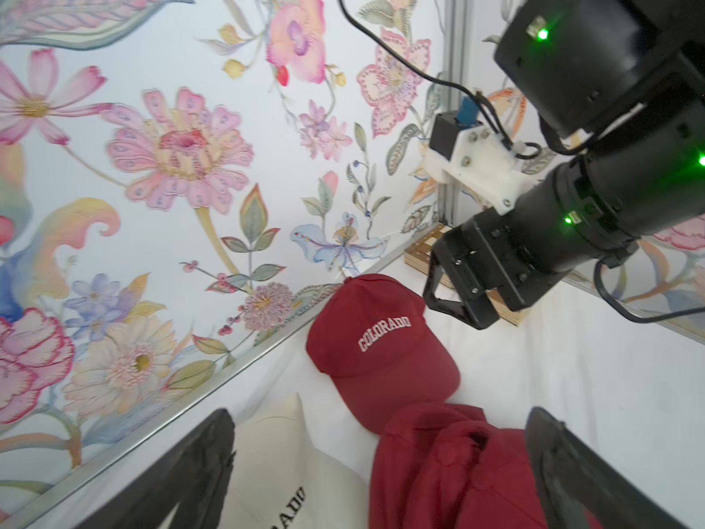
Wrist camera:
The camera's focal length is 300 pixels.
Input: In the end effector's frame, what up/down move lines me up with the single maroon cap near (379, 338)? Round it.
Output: down 19 cm
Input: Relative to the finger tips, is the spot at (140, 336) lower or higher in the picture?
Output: higher
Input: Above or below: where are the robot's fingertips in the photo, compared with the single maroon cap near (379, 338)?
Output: below
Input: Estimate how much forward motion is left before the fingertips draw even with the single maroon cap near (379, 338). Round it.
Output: around 25 cm
